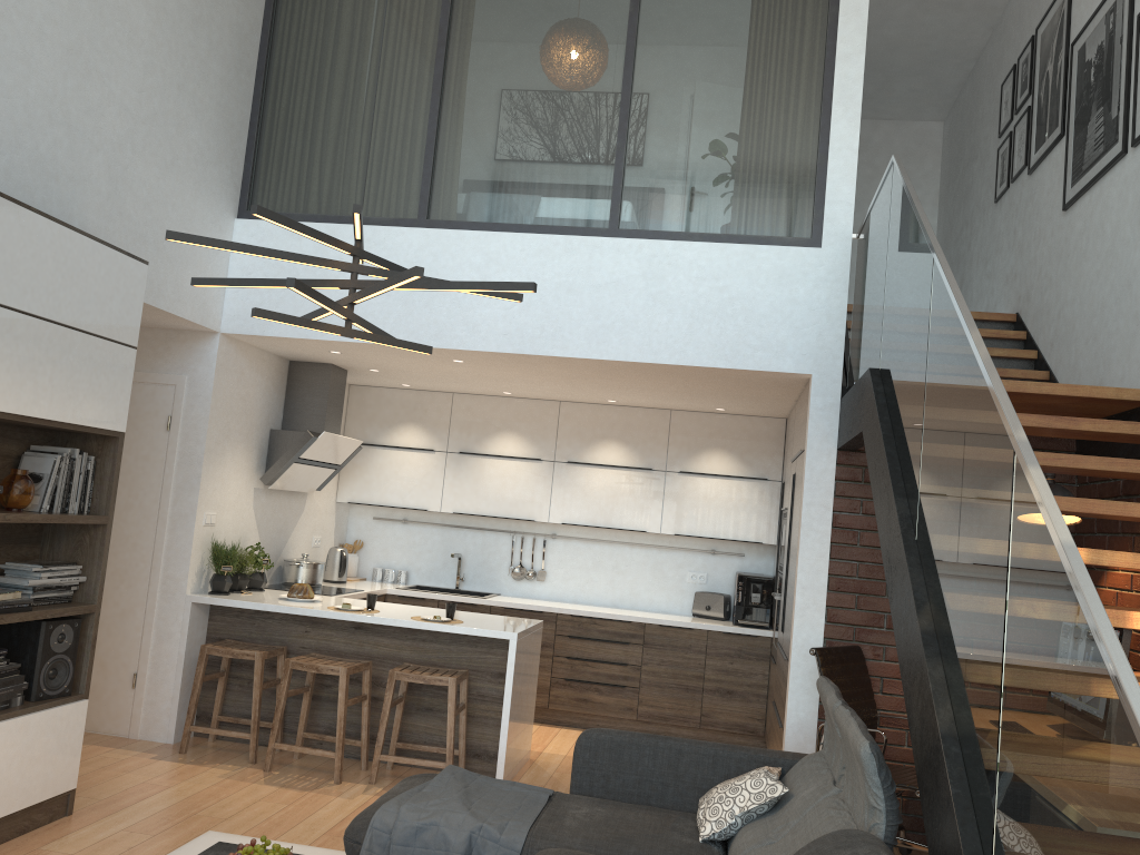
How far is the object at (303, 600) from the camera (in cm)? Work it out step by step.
Edge pixels: (278, 598), (322, 599)
True size ≈ 27.2 cm
Apparent size = sqrt((322 - 278)^2 + (599 - 598)^2) = 44 px
Focal length ≈ 990 px
Depth = focal length * true size / apparent size = 990 * 27.2 / 44 = 612.0 cm
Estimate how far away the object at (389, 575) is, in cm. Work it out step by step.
Edge pixels: (371, 574), (407, 578)
True size ≈ 29.1 cm
Apparent size = sqrt((407 - 371)^2 + (578 - 574)^2) = 36 px
Depth = focal length * true size / apparent size = 990 * 29.1 / 36 = 800.2 cm
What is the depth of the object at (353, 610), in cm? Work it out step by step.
Edge pixels: (326, 609), (380, 612)
True size ≈ 31.7 cm
Apparent size = sqrt((380 - 326)^2 + (612 - 609)^2) = 54 px
Depth = focal length * true size / apparent size = 990 * 31.7 / 54 = 581.2 cm
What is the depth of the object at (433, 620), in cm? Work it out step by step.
Edge pixels: (411, 616), (462, 621)
True size ≈ 29.6 cm
Apparent size = sqrt((462 - 411)^2 + (621 - 616)^2) = 51 px
Depth = focal length * true size / apparent size = 990 * 29.6 / 51 = 574.6 cm
